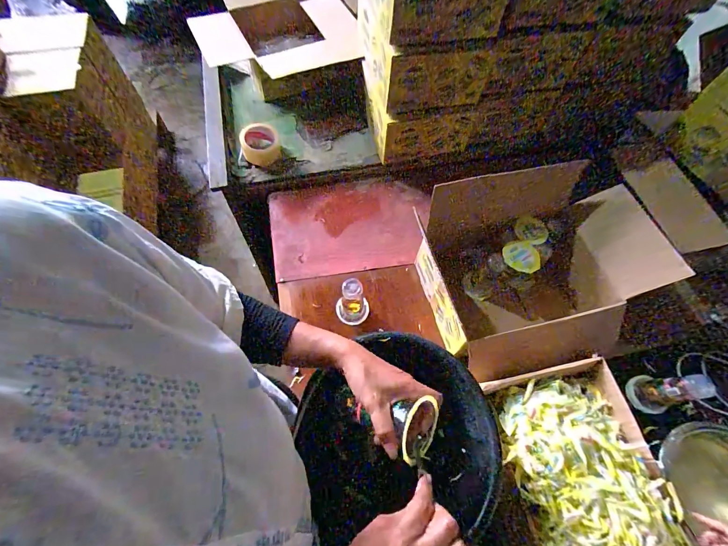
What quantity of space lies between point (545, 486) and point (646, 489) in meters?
0.148

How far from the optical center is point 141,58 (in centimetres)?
205.2

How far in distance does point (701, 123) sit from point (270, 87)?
3.389 feet

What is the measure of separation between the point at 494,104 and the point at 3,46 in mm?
1642

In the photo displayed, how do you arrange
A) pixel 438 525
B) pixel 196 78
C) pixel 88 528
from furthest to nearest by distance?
pixel 196 78 → pixel 438 525 → pixel 88 528

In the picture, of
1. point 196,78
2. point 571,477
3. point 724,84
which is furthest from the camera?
point 196,78

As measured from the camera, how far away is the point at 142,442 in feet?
0.606

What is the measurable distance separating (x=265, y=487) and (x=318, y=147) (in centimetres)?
85.1

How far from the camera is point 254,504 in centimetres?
23.1

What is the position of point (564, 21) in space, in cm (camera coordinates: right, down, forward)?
(44.0, -55.0, 73.0)

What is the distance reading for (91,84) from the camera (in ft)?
3.845

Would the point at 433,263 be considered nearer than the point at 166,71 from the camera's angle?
Yes

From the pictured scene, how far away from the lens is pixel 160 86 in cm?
204.9

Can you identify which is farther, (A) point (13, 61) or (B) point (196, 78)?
(B) point (196, 78)

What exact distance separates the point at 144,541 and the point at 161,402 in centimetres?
6.8

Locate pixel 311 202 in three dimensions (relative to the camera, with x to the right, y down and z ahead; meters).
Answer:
(-0.140, -0.190, 0.895)

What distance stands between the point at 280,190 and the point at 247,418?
0.725 metres

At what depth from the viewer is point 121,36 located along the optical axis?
6.567 feet

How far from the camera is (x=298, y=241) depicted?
0.833 metres

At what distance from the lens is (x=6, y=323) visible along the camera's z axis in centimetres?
15.7

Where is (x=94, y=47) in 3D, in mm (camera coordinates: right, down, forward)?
(-996, -834, 1233)

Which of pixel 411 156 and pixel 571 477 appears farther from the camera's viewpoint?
pixel 411 156

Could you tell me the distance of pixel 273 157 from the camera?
34.56 inches
